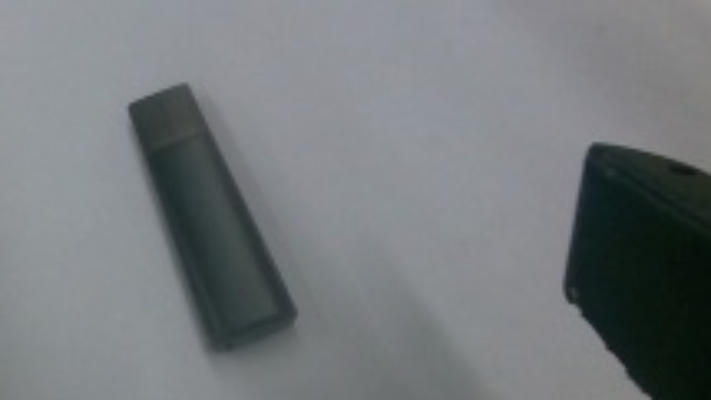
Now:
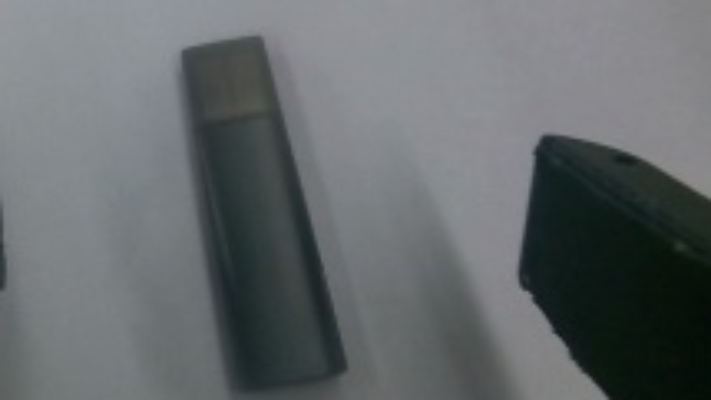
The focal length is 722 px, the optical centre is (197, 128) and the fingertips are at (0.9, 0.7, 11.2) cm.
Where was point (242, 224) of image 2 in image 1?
[189, 215]
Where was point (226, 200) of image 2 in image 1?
[175, 202]
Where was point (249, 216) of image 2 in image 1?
[196, 210]
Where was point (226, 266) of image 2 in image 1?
[185, 252]
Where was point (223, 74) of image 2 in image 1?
[160, 114]
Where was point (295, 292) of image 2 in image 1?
[241, 258]
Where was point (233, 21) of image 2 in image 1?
[166, 80]
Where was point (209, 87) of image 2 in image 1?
[152, 126]
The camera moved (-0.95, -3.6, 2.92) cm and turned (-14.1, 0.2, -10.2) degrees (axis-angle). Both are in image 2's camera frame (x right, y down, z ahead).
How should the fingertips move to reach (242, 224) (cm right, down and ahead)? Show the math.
In image 1: (189, 215)
Lens distortion: small
Without the rotation = (189, 215) rotated by (14.1, -0.2, 10.2) degrees = (187, 34)
Parallax in y = 34 - 224 = -190 px
Pixels from centre = 34 - 128 = -94 px
Depth = (focal length · move down - pixels from centre · move ahead) / parallax = (722 · (-3.6) - (-94) · 2.92) / (-190) = (-2599.2 - (-274.48)) / (-190) = -2324.72 / (-190) = 12.2 cm
Right of the camera = (x - centre x) · depth / focal length = (242 - 197) · 12.2 / 722 = 0.8 cm
Down from the camera = (y - centre y) · depth / focal length = (224 - 128) · 12.2 / 722 = 1.6 cm
From the fingertips = (right, down, depth) - fingertips = (0.8, 1.6, 12.2) - (0.9, 0.7, 11.2) = (-0.1, 0.9, 1.0) cm
Between the fingers? maybe
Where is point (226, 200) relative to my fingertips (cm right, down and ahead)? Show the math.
In image 1: (175, 202)
Lens distortion: small
Without the rotation = (175, 202) rotated by (14.1, -0.2, 10.2) degrees = (175, 19)
Parallax in y = 19 - 200 = -181 px
Pixels from centre = 19 - 128 = -109 px
Depth = (focal length · move down - pixels from centre · move ahead) / parallax = (722 · (-3.6) - (-109) · 2.92) / (-181) = (-2599.2 - (-318.28)) / (-181) = -2280.92 / (-181) = 12.6 cm
Right of the camera = (x - centre x) · depth / focal length = (226 - 197) · 12.6 / 722 = 0.5 cm
Down from the camera = (y - centre y) · depth / focal length = (200 - 128) · 12.6 / 722 = 1.3 cm
From the fingertips = (right, down, depth) - fingertips = (0.5, 1.3, 12.6) - (0.9, 0.7, 11.2) = (-0.4, 0.6, 1.4) cm
Between the fingers? maybe
